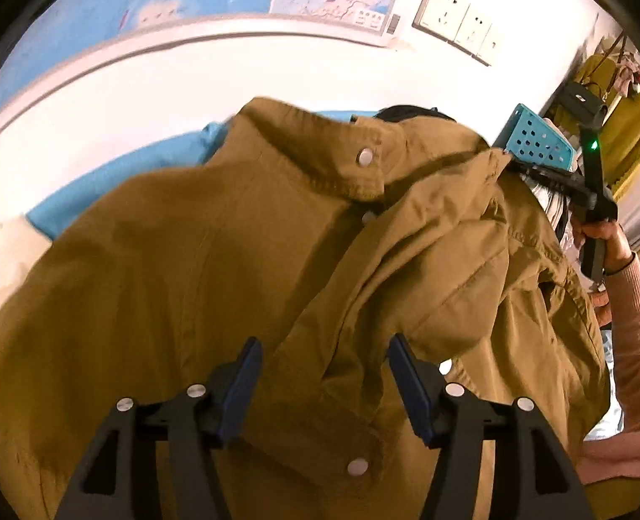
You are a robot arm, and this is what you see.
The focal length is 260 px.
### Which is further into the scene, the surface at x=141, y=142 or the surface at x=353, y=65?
The more distant is the surface at x=353, y=65.

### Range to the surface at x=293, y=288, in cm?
16.7 centimeters or so.

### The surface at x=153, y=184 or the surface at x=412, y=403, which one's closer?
Should be the surface at x=412, y=403.

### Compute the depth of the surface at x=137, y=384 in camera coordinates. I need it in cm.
Around 11.3 centimeters.

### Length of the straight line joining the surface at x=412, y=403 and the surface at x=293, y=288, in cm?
About 10.7 centimeters, straight-line.

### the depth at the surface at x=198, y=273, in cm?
15.3 centimeters or so.

